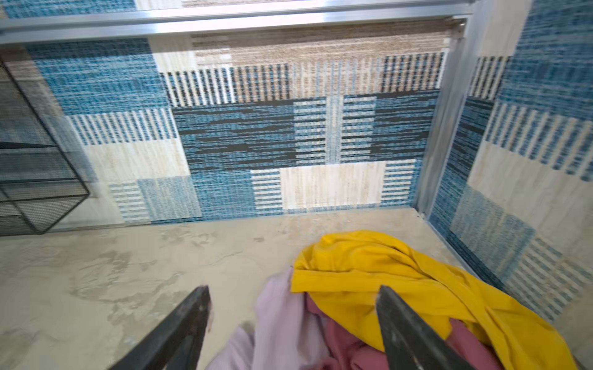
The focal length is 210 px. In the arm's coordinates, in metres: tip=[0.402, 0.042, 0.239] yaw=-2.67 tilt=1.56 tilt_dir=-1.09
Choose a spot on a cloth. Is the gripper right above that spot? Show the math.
Cloth: at (282, 313)
Where the gripper would land: below the picture
Error right in the picture ≈ -0.024 m
Error up in the picture ≈ 0.103 m
Picture right, in the arm's axes = (cos(yaw), sin(yaw)) = (cos(-2.67), sin(-2.67)) = (-0.891, -0.454)
Picture up, in the arm's axes = (-sin(yaw), cos(yaw)) = (0.454, -0.891)
Move = error right * picture right + error up * picture up = -0.024 * (-0.891, -0.454) + 0.103 * (0.454, -0.891) = (0.068, -0.081) m
New position = tip + move = (0.402, 0.042) + (0.068, -0.081) = (0.470, -0.039) m
Distance to move = sqrt(0.068^2 + (-0.081)^2) = 0.106 m
Lined up (within 0.02 m)? 0.106 >= 0.02, so no
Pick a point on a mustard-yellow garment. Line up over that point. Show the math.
Mustard-yellow garment: at (368, 265)
Where the gripper would land: below the picture
Error right in the picture ≈ 0.091 m
Error up in the picture ≈ 0.133 m
Picture right, in the arm's axes = (cos(yaw), sin(yaw)) = (cos(-2.67), sin(-2.67)) = (-0.891, -0.454)
Picture up, in the arm's axes = (-sin(yaw), cos(yaw)) = (0.454, -0.891)
Move = error right * picture right + error up * picture up = 0.091 * (-0.891, -0.454) + 0.133 * (0.454, -0.891) = (-0.021, -0.160) m
New position = tip + move = (0.402, 0.042) + (-0.021, -0.160) = (0.381, -0.118) m
Distance to move = sqrt((-0.021)^2 + (-0.160)^2) = 0.161 m
Lined up to begin with (within 0.02 m)? 0.161 >= 0.02, so no
